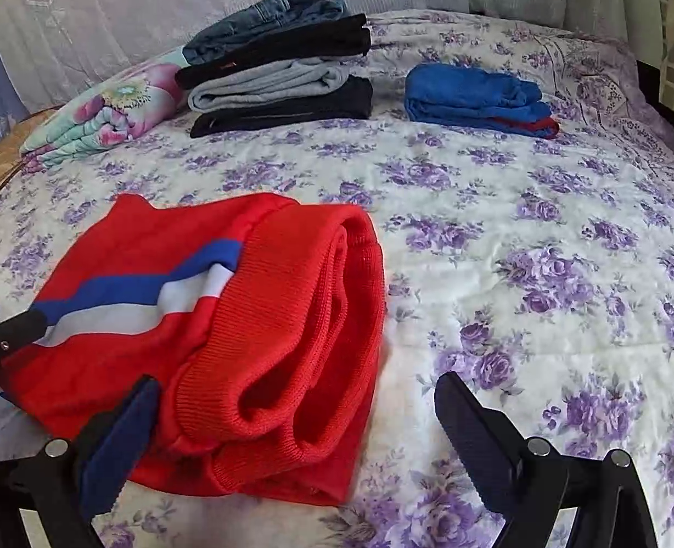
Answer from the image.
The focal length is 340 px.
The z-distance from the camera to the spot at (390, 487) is 11.2 centimeters.
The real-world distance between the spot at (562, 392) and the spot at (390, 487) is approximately 9.4 centimeters.
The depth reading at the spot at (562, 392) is 13.0 centimeters.
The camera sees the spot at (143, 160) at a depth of 40.4 centimeters.
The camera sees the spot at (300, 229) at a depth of 13.2 centimeters.
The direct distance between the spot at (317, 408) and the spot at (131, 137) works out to 57.2 centimeters.
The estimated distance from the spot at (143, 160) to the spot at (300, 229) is 40.1 centimeters.
